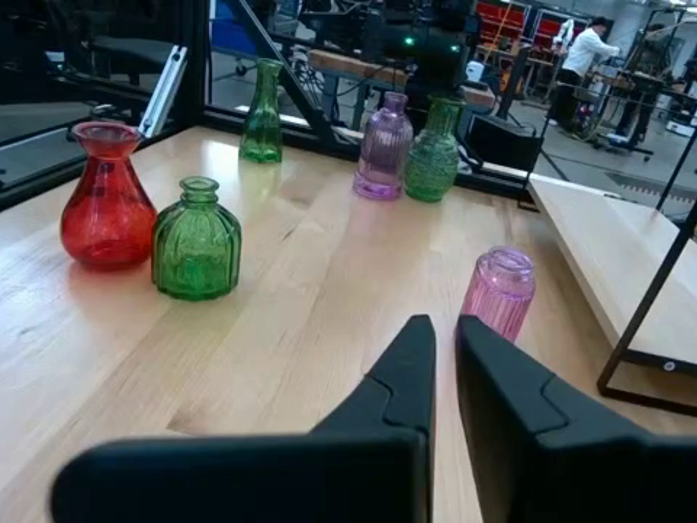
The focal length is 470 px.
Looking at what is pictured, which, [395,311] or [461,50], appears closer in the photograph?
[395,311]

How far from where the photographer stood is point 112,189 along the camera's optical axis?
0.36 metres

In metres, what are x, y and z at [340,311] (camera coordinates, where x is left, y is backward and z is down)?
(0.005, -0.373, 0.039)

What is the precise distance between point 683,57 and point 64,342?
14.188 ft

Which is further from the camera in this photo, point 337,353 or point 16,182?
point 16,182

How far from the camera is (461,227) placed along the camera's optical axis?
0.57m

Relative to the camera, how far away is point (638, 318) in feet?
1.02

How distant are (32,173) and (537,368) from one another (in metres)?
0.53

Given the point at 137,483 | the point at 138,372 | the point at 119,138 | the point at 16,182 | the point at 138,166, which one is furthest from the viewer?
the point at 138,166

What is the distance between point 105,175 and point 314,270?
172mm

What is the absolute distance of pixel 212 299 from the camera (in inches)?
14.22

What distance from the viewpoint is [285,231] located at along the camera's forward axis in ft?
1.56

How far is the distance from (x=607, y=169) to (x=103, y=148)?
11.135 feet

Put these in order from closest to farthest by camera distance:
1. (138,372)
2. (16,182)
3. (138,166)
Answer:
1. (138,372)
2. (16,182)
3. (138,166)

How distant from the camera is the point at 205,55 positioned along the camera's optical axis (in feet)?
2.40

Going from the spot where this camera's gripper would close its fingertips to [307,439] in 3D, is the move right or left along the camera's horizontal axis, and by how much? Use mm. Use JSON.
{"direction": "left", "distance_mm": 24}

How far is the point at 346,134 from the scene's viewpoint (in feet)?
2.52

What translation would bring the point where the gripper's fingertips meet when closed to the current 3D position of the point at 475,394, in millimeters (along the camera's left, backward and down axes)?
(-2, 23, 5)

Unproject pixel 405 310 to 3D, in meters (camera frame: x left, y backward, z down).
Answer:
(-0.048, -0.389, 0.040)

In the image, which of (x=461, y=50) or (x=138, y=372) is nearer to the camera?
(x=138, y=372)

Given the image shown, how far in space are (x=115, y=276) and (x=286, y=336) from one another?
138 millimetres

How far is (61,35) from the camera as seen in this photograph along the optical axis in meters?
0.78

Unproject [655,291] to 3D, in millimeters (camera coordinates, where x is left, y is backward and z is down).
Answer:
(-206, -299, 20)

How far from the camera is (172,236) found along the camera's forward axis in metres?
0.35

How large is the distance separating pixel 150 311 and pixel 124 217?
0.263 ft

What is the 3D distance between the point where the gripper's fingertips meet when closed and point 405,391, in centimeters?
4.0

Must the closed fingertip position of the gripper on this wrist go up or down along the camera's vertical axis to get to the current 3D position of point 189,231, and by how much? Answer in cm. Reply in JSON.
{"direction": "up", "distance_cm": 4.0}
